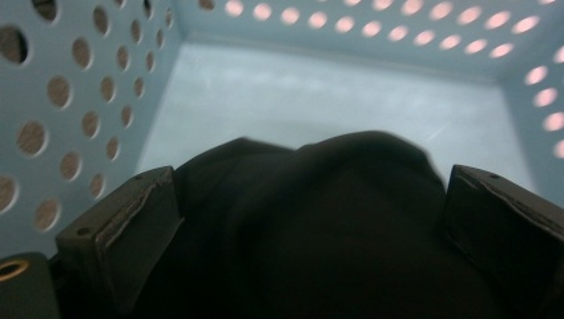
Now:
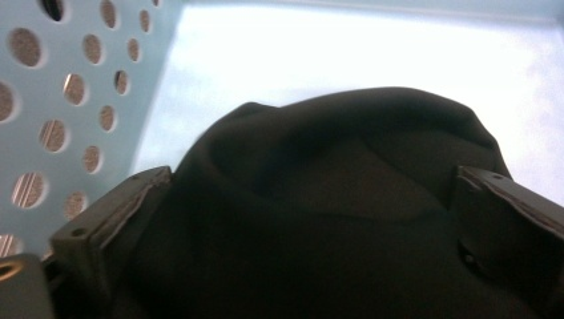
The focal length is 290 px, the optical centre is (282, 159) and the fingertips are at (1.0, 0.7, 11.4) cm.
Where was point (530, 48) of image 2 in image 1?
[476, 101]
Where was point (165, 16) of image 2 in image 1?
[166, 56]
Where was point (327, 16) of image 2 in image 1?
[310, 62]
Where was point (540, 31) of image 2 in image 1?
[484, 88]
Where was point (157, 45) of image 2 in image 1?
[158, 80]
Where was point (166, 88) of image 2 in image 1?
[164, 117]
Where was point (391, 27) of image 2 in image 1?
[365, 76]
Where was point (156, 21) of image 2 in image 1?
[158, 61]
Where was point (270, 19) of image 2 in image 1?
[260, 60]
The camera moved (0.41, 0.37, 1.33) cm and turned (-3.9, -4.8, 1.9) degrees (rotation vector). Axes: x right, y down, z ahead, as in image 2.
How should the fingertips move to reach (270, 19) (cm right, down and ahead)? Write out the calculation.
Match in image 1: (260, 60)
Lens distortion: small
Without the rotation = (260, 60) rotated by (3.9, 4.8, -1.9) degrees = (280, 38)
Parallax in y = 38 - 19 = 19 px
Pixels from centre = 38 - 159 = -121 px
Depth = (focal length · move down - pixels from centre · move ahead) / parallax = (290 · 0.37 - (-121) · 1.33) / 19 = (107.3 - (-160.93)) / 19 = 268.23 / 19 = 14.1 cm
Right of the camera = (x - centre x) · depth / focal length = (270 - 282) · 14.1 / 290 = -0.6 cm
Down from the camera = (y - centre y) · depth / focal length = (19 - 159) · 14.1 / 290 = -6.8 cm
From the fingertips = (right, down, depth) - fingertips = (-0.6, -6.8, 14.1) - (1.0, 0.7, 11.4) = (-1.6, -7.5, 2.7) cm
Is that point where the fingertips would close? no
